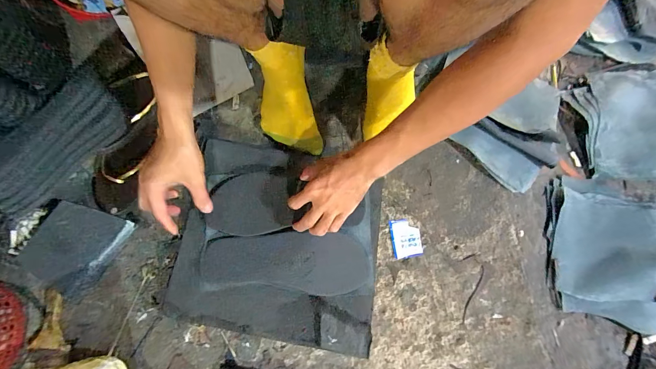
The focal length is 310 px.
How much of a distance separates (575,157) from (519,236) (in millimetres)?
225

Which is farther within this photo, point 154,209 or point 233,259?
point 233,259

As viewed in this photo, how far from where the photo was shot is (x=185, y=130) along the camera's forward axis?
0.406m

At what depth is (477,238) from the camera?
20.77 inches

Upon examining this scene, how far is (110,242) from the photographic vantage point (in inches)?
20.20

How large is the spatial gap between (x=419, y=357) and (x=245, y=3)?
54.8 cm

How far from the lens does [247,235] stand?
0.505m

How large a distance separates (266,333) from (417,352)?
246 mm

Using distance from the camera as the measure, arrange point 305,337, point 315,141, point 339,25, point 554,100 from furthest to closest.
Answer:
point 554,100
point 315,141
point 305,337
point 339,25

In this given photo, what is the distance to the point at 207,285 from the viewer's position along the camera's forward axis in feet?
1.604

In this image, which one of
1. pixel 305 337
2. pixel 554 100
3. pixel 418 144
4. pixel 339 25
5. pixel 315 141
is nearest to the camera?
pixel 418 144

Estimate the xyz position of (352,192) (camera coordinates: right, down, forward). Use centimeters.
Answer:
(3.5, 1.2, 43.3)

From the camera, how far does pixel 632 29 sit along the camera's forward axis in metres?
0.644

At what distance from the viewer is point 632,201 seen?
0.581 metres

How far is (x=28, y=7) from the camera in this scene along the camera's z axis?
54.8 cm

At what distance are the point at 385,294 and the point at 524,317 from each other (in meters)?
0.231

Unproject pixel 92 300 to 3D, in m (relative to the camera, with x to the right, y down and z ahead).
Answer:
(-0.386, 0.190, 0.501)

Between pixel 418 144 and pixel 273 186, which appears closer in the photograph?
pixel 418 144

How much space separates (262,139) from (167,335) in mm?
364

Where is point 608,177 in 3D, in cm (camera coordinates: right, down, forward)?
(54.5, -1.3, 59.3)

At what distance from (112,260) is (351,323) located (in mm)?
411

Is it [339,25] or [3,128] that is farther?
[3,128]

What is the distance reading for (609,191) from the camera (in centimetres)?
58.5
